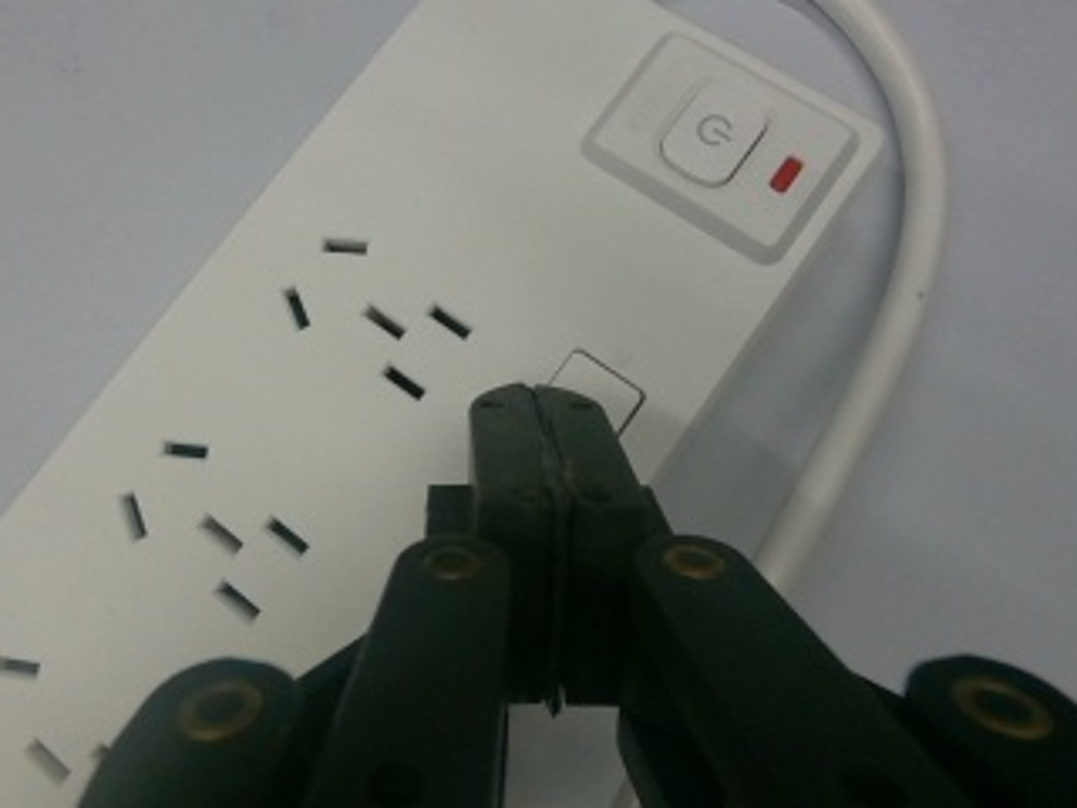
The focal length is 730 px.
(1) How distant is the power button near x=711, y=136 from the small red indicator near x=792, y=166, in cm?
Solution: Around 1.4 cm.
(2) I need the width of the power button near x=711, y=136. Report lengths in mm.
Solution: Around 13 mm.
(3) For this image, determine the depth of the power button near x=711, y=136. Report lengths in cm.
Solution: Around 12.2 cm.
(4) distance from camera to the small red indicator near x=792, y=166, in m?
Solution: Around 0.120 m.
